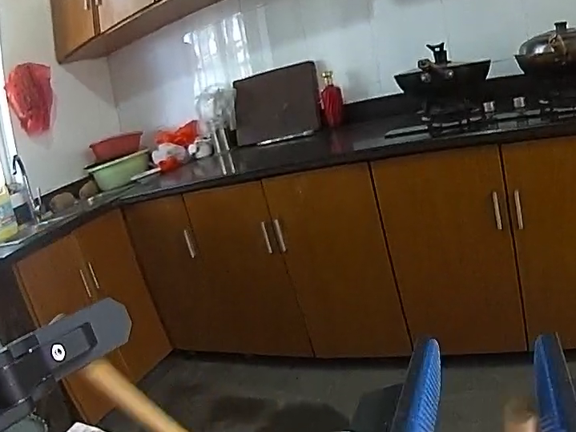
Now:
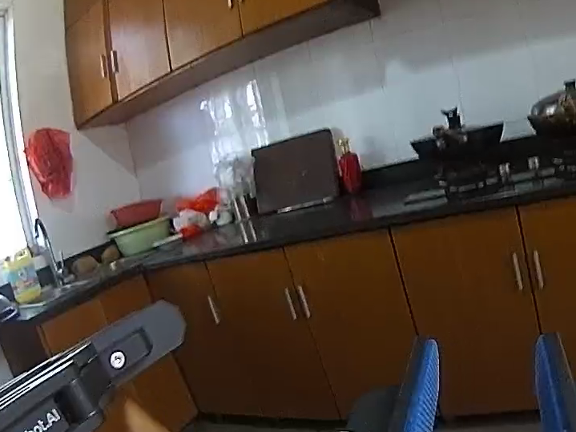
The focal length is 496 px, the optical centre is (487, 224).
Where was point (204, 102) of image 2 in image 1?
[188, 35]
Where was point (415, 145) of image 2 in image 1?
[399, 79]
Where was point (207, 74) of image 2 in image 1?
[192, 6]
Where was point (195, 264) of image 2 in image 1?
[172, 197]
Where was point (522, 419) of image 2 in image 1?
[499, 361]
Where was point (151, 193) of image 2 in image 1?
[130, 126]
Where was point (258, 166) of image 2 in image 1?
[239, 98]
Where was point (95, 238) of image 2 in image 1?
[74, 173]
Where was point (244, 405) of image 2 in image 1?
[218, 342]
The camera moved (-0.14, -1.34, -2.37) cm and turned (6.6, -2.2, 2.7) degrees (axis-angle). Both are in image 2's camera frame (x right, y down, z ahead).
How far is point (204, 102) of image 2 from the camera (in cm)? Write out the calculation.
Match in image 1: (188, 35)
Lens distortion: too large to triangulate
Depth ≈ 207.0 cm
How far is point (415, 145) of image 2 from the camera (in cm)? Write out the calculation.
Match in image 1: (399, 79)
Lens distortion: too large to triangulate
Depth ≈ 157.7 cm
